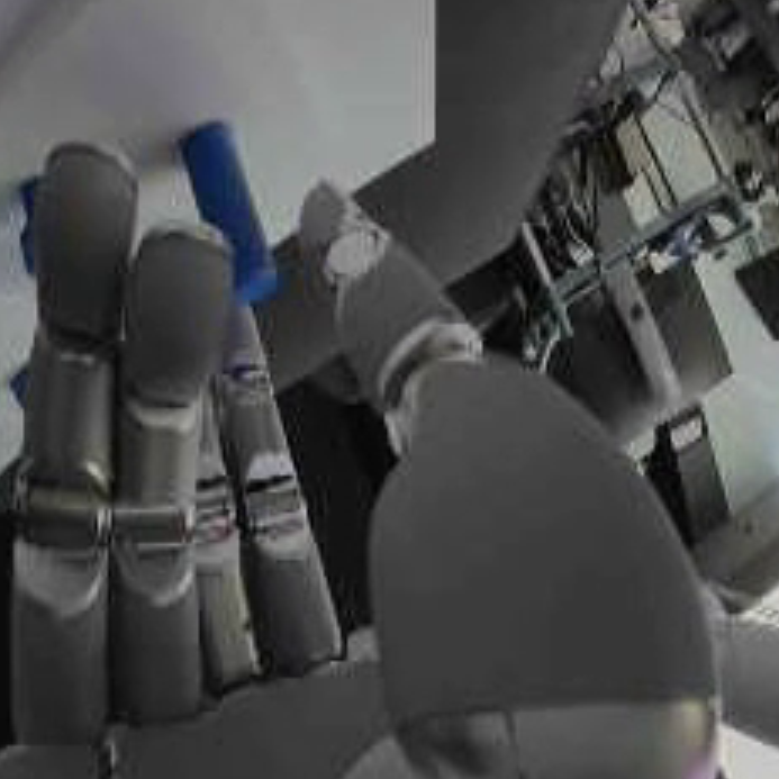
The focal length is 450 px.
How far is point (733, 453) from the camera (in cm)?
278.4
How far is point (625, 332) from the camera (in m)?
1.161
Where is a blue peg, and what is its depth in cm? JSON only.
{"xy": [224, 204], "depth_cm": 11.7}
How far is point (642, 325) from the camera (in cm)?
110.9
